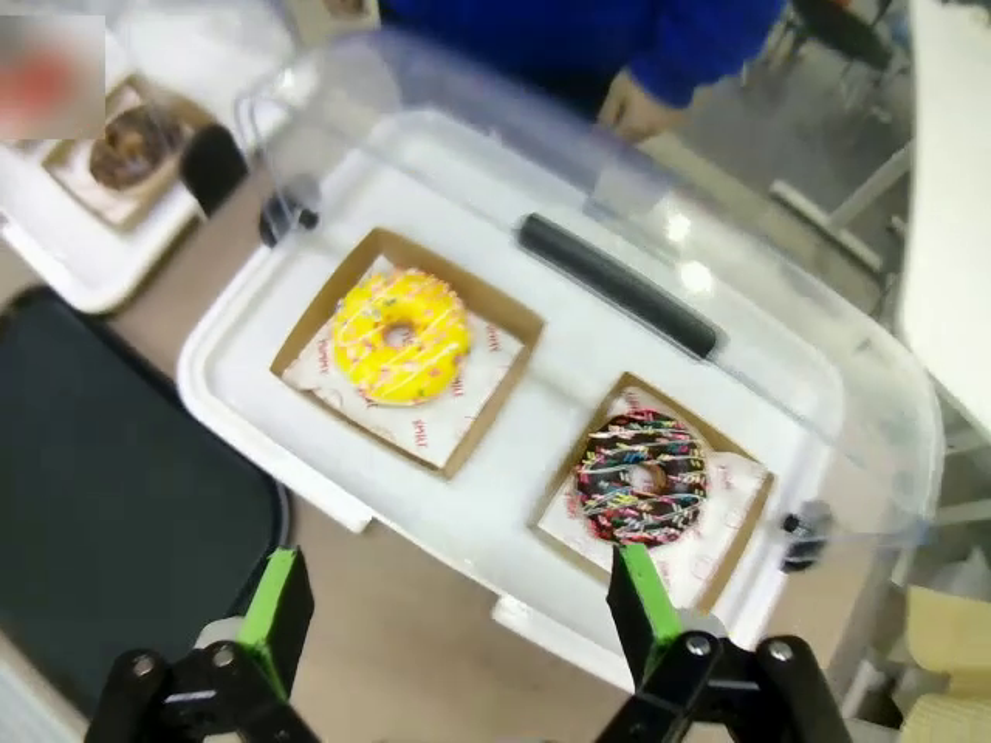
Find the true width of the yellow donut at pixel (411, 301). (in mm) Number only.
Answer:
89
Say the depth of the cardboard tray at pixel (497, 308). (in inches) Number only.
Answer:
15.0
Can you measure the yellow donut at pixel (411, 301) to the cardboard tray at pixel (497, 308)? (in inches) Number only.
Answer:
2.4
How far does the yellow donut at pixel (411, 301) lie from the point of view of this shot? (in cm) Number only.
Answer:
35.8
